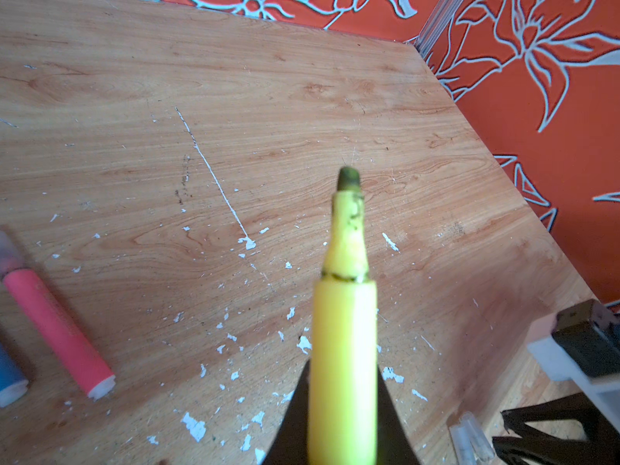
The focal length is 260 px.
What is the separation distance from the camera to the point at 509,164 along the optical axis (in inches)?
22.25

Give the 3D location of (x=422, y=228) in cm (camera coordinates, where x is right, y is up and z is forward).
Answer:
(16.1, 0.6, 35.8)

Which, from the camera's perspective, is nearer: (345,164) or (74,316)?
(74,316)

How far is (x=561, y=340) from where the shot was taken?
150 mm

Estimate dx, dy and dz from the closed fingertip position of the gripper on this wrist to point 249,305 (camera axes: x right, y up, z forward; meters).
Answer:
(-0.062, -0.013, 0.150)

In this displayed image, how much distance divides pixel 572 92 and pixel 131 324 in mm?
749

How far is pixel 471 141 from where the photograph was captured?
0.51m

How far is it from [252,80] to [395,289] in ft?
1.07

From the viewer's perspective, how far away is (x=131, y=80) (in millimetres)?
308

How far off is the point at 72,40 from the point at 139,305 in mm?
291

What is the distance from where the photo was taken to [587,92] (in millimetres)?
428

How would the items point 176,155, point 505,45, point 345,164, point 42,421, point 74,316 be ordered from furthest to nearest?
point 505,45 > point 345,164 > point 176,155 > point 74,316 > point 42,421

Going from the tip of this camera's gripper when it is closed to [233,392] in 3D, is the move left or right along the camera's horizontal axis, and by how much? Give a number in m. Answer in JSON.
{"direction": "left", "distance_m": 0.067}

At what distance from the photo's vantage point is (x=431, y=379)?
0.27 metres

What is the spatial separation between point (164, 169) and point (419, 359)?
32.1 centimetres

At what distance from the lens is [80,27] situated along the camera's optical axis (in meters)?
0.32

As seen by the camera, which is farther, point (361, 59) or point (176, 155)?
point (361, 59)

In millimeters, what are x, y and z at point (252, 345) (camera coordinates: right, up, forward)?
(-48, -90, 232)

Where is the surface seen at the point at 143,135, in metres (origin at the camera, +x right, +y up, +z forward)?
(-0.169, 0.094, 0.284)

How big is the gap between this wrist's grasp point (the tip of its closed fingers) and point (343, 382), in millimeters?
45

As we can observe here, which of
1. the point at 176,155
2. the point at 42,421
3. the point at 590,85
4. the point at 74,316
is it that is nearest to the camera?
the point at 42,421

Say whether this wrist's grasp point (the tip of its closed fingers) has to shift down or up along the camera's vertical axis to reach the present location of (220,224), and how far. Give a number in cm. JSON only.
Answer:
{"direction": "up", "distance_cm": 5.6}

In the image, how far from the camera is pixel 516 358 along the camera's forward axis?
12.33 inches

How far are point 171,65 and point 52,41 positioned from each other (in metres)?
0.11

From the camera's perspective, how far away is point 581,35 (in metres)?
0.42

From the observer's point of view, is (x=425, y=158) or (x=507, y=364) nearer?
(x=507, y=364)

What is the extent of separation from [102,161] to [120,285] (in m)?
0.12
